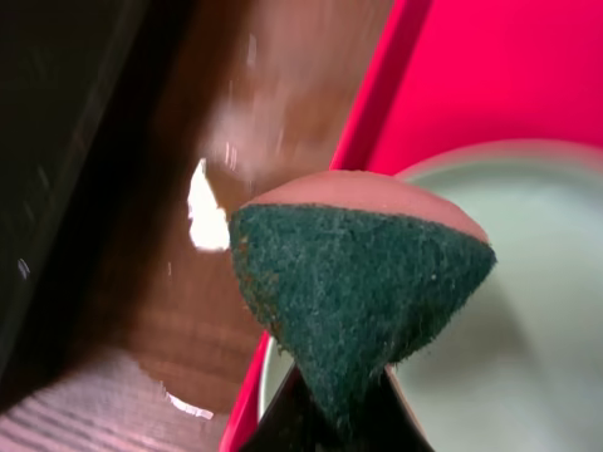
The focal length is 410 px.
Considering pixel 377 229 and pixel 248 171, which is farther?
pixel 248 171

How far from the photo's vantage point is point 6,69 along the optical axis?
0.641 ft

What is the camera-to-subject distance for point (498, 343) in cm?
15.6

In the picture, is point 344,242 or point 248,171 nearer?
point 344,242

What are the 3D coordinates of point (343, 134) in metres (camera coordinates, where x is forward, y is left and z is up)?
(0.160, -0.017, 0.036)

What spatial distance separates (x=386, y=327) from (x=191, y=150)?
0.140 metres

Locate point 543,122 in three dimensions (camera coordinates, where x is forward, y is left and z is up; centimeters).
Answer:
(16.4, -10.3, 4.4)

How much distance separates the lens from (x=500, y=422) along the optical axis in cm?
15.3

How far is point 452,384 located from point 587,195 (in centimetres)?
9.4

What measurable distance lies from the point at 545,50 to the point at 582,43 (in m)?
0.016

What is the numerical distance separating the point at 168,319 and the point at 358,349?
12.9 centimetres

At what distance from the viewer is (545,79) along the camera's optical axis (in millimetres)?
166

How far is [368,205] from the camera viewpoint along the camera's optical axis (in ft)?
0.238

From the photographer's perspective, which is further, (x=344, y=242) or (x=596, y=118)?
(x=596, y=118)

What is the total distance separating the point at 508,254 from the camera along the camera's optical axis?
15.8 cm

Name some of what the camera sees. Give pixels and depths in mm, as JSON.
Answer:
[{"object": "smaller black glossy tray", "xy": [13, 188], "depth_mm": 189}]

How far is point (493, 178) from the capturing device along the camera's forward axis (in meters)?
0.159

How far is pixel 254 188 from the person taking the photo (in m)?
0.178
